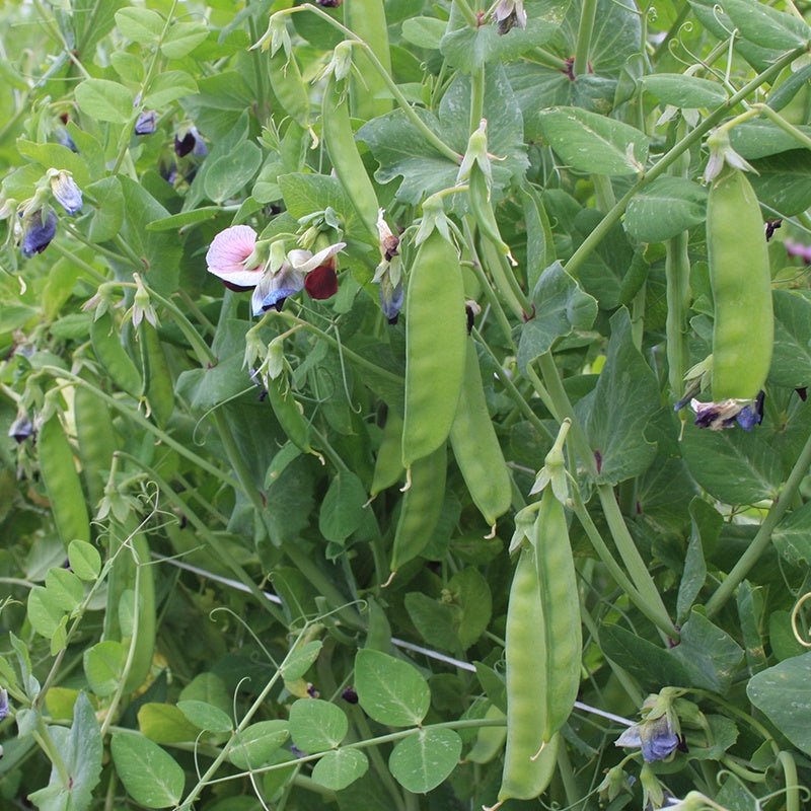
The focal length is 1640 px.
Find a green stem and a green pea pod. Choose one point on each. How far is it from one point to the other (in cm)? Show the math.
Green stem: at (632, 554), depth: about 58.5 cm
Green pea pod: at (557, 612), depth: about 52.9 cm
Gap across the image: about 3.5 cm
Depth gap = 58.5 - 52.9 = 5.6 cm
Total distance = sqrt(gap across the image^2 + depth gap^2) = sqrt(3.5^2 + 5.6^2) = 6.6 cm
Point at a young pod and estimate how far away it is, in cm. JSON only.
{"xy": [739, 288], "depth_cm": 51.2}
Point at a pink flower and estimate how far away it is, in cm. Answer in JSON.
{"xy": [235, 257], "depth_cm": 57.5}
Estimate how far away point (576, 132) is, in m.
0.56
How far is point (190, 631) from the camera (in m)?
0.76
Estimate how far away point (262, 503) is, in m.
0.65
